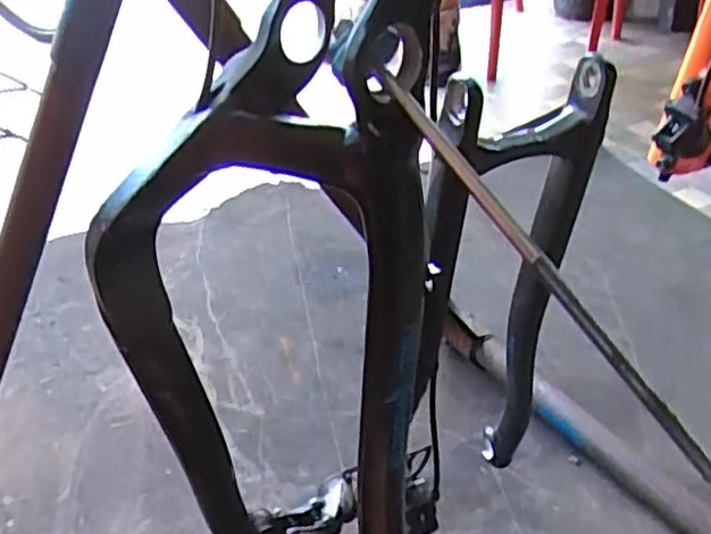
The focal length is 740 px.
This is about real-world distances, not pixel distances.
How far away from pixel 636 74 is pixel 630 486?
4.337 ft

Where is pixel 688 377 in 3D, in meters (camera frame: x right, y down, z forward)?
(0.429, 0.142, 0.954)

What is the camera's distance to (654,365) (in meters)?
0.971

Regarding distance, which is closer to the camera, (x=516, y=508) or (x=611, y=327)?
(x=516, y=508)

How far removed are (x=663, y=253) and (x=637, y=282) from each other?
0.342 ft

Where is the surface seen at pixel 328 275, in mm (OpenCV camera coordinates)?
(-41, 13, 1140)

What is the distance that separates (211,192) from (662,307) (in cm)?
75.2

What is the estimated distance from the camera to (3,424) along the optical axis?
0.950m

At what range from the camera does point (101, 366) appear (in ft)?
3.440

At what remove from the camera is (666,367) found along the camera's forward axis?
966 millimetres

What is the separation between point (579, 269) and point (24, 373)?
0.821 metres

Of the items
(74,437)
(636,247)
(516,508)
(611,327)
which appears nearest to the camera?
(516,508)

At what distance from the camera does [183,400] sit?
433 millimetres

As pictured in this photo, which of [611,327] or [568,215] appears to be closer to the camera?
[568,215]

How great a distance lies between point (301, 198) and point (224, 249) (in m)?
0.157

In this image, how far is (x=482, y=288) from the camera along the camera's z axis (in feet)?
3.558

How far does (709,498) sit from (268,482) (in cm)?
49.0

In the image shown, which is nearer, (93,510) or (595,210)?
(93,510)

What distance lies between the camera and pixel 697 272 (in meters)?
1.131

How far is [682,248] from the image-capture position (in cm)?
119.5

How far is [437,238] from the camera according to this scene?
493 millimetres

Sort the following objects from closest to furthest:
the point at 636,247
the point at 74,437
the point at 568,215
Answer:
1. the point at 568,215
2. the point at 74,437
3. the point at 636,247

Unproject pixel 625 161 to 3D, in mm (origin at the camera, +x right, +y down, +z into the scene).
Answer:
(527, -205, 1449)
